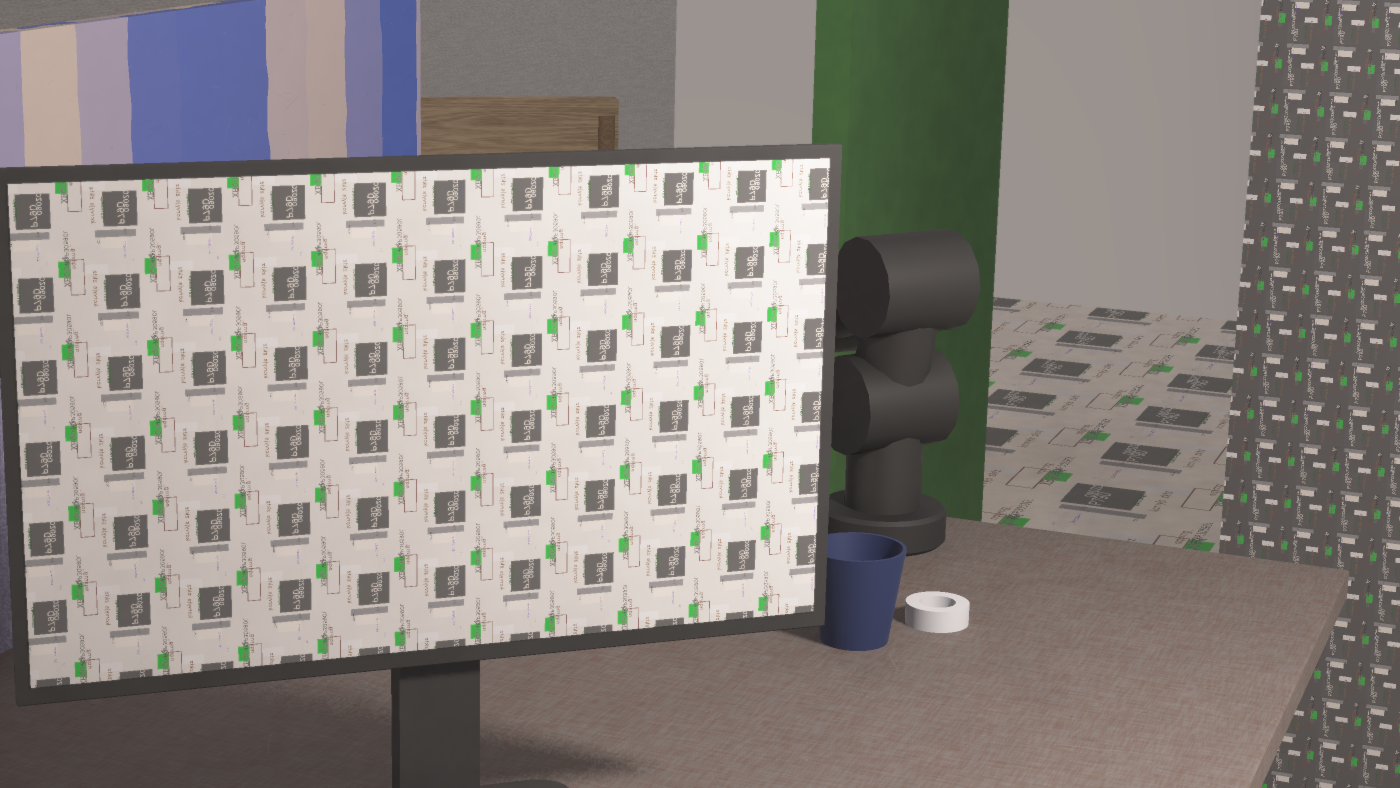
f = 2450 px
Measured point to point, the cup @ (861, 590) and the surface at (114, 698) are sixty-one centimetres apart.
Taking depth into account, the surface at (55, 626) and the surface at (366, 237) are thirty-one centimetres apart.
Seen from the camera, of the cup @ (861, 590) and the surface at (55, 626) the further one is the cup @ (861, 590).
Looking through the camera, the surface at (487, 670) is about two hundred centimetres away.
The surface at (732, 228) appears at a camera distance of one hundred sixty-two centimetres.
